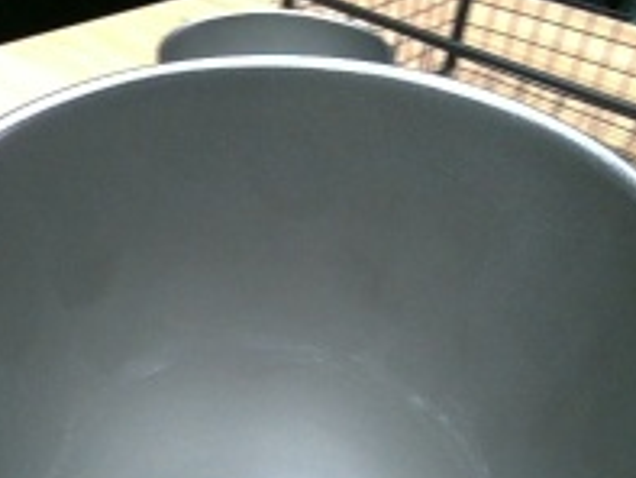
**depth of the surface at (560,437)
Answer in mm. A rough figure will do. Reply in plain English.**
The surface at (560,437) is at a depth of 90 mm.

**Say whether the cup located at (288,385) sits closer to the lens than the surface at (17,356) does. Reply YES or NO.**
NO

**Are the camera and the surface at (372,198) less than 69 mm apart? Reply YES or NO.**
NO

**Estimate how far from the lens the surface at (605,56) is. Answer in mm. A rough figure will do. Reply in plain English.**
Judging by eye, the surface at (605,56) is 482 mm from the camera.

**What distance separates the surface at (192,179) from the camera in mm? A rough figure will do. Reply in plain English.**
From the lens, the surface at (192,179) is about 105 mm away.

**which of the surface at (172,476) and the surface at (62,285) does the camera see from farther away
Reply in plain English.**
Of the surface at (172,476) and the surface at (62,285), the one sitting further away is the surface at (172,476).

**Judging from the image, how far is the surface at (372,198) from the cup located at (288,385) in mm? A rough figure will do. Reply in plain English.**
Measured point to point, the surface at (372,198) and the cup located at (288,385) are 41 mm apart.

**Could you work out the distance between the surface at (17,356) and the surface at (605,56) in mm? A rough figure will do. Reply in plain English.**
A straight line from the surface at (17,356) to the surface at (605,56) would be 466 mm long.

